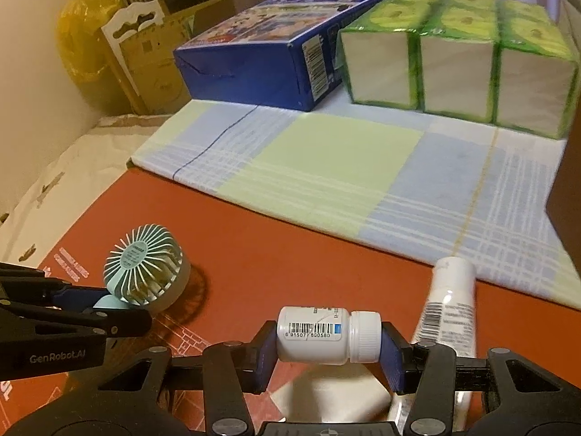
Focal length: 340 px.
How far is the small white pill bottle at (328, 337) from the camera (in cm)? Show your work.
True size ≈ 2.2 cm
Edge pixels: (328, 364), (329, 307)
Size in the image = √((329 − 328)² + (364 − 307)²) = 57 px
Distance from the camera = focal length × true size ÷ size in the image = 340 × 2.2 ÷ 57 = 13.1 cm
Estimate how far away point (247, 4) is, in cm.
136.0
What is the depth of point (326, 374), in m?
0.169
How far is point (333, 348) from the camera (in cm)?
12.4
